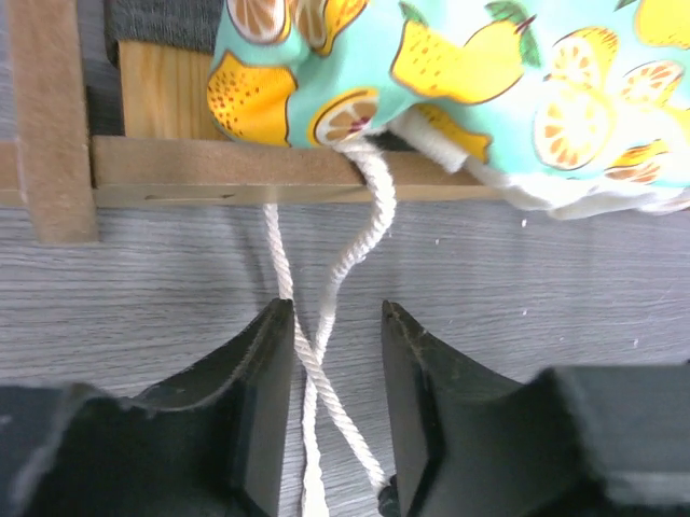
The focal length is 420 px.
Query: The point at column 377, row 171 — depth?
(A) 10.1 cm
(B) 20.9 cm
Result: A
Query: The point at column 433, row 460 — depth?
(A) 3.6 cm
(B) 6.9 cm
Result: B
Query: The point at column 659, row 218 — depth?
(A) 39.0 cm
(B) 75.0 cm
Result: A
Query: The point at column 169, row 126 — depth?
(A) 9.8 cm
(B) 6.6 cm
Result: A
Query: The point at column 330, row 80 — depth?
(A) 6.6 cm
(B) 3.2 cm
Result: A
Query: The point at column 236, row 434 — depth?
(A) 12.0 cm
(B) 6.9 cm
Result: B
